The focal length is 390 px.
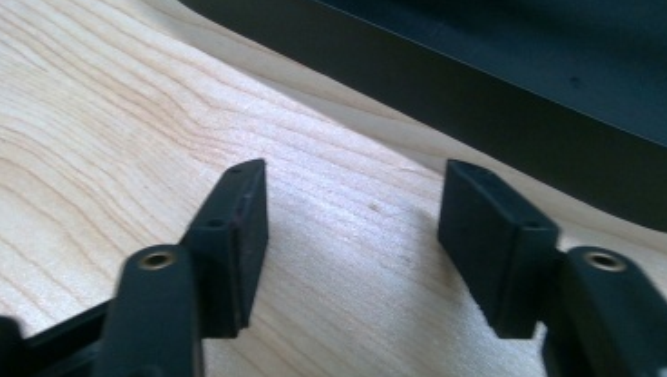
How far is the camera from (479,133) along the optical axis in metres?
0.115

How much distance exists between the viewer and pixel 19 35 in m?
0.143

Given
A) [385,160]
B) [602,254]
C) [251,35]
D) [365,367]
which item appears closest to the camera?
[602,254]

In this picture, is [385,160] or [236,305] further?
[385,160]

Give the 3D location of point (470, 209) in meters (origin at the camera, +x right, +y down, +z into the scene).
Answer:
(0.029, 0.004, 0.086)

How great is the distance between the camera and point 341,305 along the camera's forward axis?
0.327 feet

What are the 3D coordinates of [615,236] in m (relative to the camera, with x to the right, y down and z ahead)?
(0.078, 0.013, 0.111)

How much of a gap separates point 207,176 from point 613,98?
13.4 cm

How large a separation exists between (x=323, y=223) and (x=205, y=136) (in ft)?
0.157

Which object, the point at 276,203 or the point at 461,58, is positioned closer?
the point at 276,203

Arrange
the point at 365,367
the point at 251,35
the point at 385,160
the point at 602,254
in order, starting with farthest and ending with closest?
the point at 251,35 → the point at 385,160 → the point at 365,367 → the point at 602,254

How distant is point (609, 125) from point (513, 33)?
70 millimetres

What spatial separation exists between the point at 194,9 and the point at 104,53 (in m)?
0.038

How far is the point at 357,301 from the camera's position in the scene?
3.95 inches

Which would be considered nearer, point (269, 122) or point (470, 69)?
point (470, 69)

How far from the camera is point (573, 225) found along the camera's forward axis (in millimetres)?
112

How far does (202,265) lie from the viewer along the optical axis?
68 mm

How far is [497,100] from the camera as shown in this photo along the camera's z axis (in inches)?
4.02

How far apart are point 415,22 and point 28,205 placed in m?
0.142

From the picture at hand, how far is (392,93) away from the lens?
0.123 m

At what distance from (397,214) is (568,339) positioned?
0.053 m

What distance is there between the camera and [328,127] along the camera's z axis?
0.413ft

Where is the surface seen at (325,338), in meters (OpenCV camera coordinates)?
(-0.002, 0.036, 0.096)
